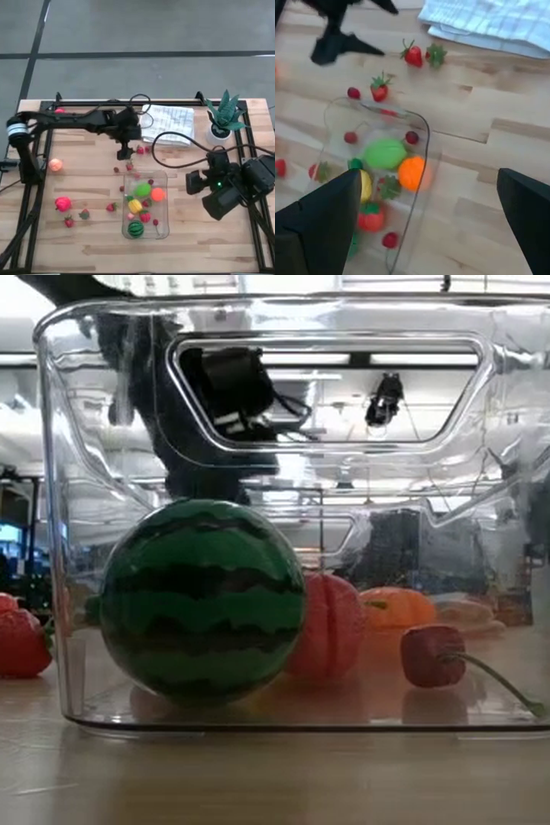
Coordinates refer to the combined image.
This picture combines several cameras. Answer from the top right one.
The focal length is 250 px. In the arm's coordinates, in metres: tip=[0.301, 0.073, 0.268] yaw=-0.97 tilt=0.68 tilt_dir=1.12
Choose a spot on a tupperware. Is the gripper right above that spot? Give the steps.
Tupperware: at (425, 137)
Going straight down, the gripper lands at: (491, 187)
Offset right in the picture ≈ -0.100 m
Offset up in the picture ≈ 0.082 m
Picture right, in the arm's axes = (cos(yaw), sin(yaw)) = (cos(-0.97), sin(-0.97)) = (0.565, -0.825)
Picture up, in the arm's axes = (-sin(yaw), cos(yaw)) = (0.825, 0.565)
Move = offset right × picture right + offset up × picture up = -0.100 × (0.565, -0.825) + 0.082 × (0.825, 0.565) = (0.011, 0.129) m
Goal = tip + move = (0.301, 0.073) + (0.011, 0.129) = (0.312, 0.202) m
Length of the move = √(0.011² + 0.129²) = 0.129 m
Lined up (within 0.02 m)? 0.129 ≥ 0.02, so no
